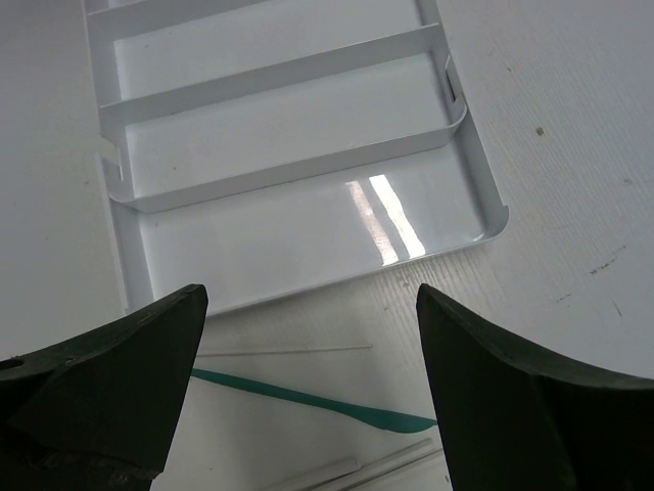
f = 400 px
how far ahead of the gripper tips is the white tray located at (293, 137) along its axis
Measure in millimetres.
190 mm

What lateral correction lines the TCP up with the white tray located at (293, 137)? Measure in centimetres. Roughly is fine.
2 cm to the left

